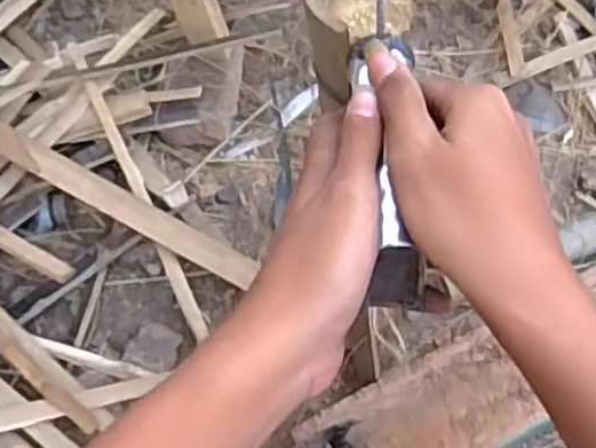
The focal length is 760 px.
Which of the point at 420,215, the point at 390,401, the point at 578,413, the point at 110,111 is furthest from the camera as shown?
the point at 110,111

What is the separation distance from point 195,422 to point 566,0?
991 millimetres

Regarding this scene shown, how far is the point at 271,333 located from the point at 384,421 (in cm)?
48.4

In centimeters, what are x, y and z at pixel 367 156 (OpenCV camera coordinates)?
(3.1, -3.0, 33.2)

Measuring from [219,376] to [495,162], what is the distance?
137 mm

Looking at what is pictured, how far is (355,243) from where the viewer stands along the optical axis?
0.31m

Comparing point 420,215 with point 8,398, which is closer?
point 420,215

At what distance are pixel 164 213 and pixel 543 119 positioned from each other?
1.588 feet

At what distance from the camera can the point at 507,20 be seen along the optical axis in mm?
1029

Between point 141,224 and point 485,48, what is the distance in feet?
1.76

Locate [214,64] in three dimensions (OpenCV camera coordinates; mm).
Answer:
(-110, -211, 1004)

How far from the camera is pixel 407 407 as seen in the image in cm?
75.9

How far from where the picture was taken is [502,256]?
28.9 cm

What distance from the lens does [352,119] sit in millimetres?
342

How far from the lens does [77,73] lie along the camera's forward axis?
3.098ft

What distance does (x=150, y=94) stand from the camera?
3.077ft

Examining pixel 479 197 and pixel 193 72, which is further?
pixel 193 72

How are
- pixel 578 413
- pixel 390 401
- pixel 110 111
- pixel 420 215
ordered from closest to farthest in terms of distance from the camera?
pixel 578 413
pixel 420 215
pixel 390 401
pixel 110 111

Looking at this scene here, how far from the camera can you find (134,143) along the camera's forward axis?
95.6 cm

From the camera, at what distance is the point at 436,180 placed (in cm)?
30.8

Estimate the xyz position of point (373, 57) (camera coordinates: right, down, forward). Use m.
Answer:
(0.036, -0.079, 0.354)

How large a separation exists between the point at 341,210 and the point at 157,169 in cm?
67.6
